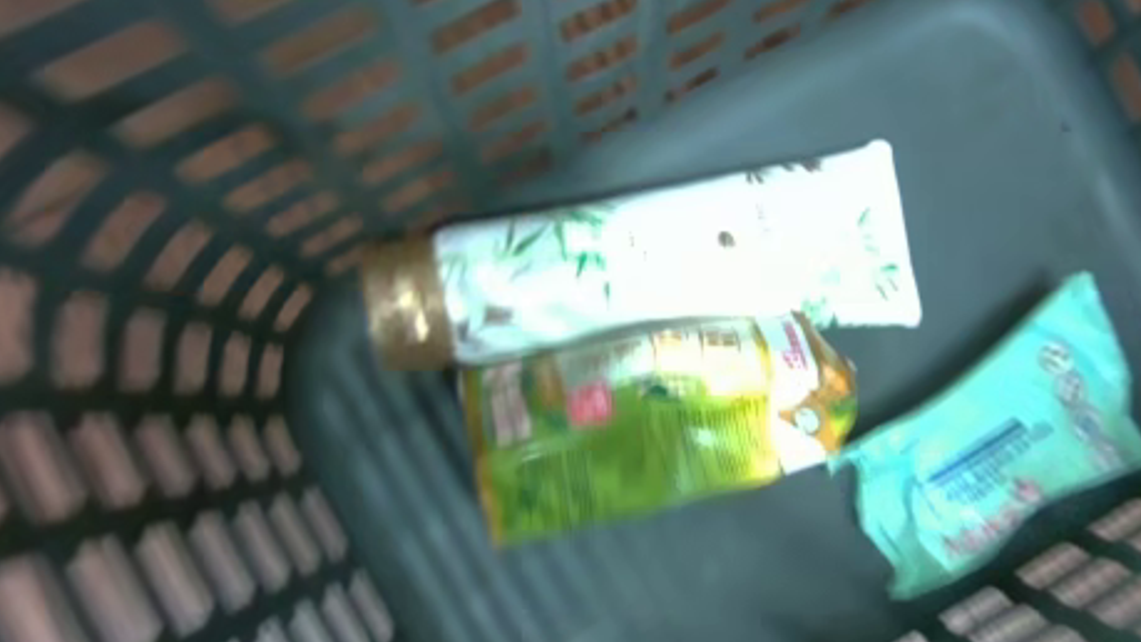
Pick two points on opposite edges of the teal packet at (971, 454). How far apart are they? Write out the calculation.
True span ≈ 12.8 cm
Edge pixels: (860, 522), (1124, 362)
Apparent span = √((1124 - 860)² + (522 - 362)²) = 309 px
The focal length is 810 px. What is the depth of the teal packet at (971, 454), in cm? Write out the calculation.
Distance from the camera = focal length × true span / apparent span = 810 × 12.8 / 309 = 33.6 cm
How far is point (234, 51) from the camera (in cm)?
17.6
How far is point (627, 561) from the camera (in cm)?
32.9
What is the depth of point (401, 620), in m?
0.309
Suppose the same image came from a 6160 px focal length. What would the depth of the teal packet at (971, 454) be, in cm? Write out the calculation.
Distance from the camera = focal length × true span / apparent span = 6160 × 12.8 / 309 = 255.2 cm
